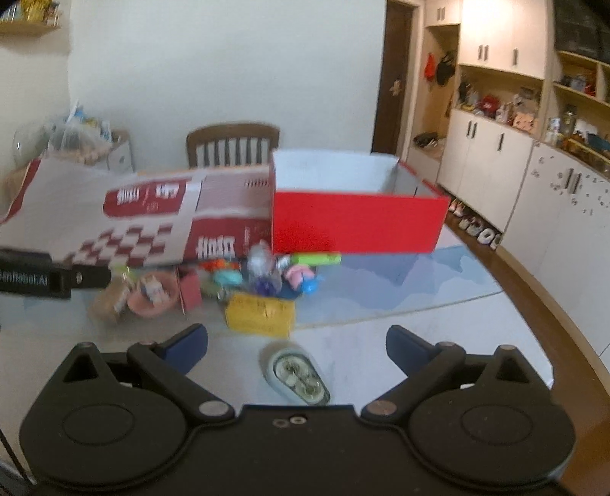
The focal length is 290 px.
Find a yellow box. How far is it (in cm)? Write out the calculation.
Position in the image: (259, 315)
Endpoints: (225, 309), (294, 321)
Size in the image = √((294 - 225)² + (321 - 309)²) = 70 px
Physical size ≈ 7.6 cm
Depth = focal length · physical size / size in the image = 290 · 7.6 / 70 = 31.5 cm
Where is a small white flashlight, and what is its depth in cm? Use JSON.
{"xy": [297, 376], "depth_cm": 25.8}
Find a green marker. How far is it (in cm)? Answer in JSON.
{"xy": [317, 260], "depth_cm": 39.6}
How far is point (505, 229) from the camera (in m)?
1.778
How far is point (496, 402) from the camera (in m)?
0.051
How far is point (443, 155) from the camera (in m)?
2.433
